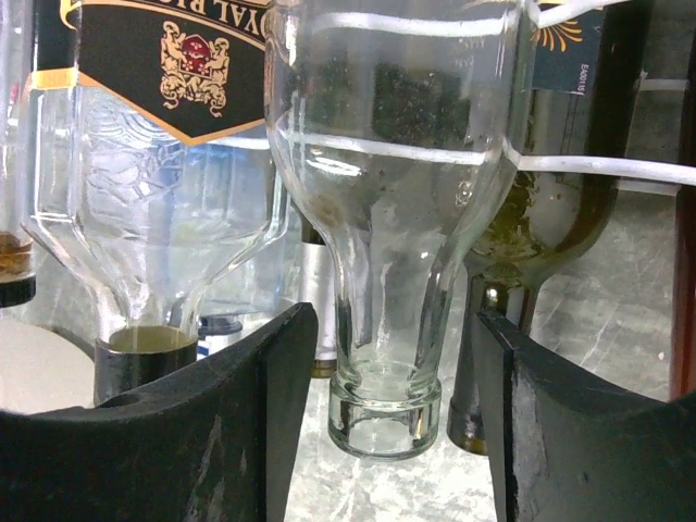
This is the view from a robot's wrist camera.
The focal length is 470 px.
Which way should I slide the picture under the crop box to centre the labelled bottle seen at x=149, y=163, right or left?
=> Right
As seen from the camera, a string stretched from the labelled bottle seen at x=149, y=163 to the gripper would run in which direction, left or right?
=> Right
